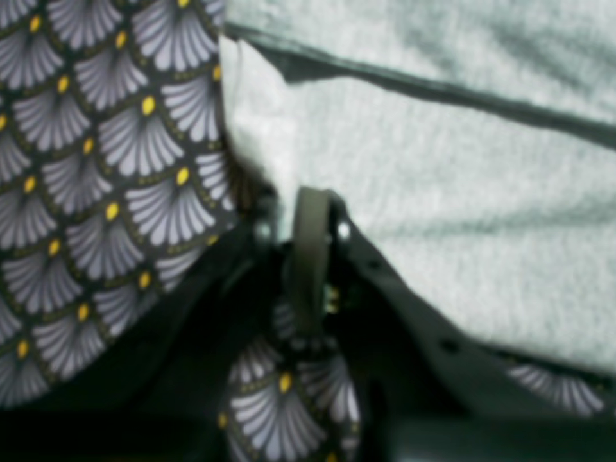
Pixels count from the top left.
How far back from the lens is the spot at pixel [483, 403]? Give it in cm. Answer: About 5.2 cm from the camera.
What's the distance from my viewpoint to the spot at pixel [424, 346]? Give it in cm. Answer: 6.2 cm or so.
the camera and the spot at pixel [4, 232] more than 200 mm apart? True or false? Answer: false
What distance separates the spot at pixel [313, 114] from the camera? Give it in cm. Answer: Depth: 12.1 cm.
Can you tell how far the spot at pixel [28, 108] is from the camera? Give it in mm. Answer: The spot at pixel [28, 108] sits about 120 mm away.
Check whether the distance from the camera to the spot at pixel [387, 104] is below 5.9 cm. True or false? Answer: false
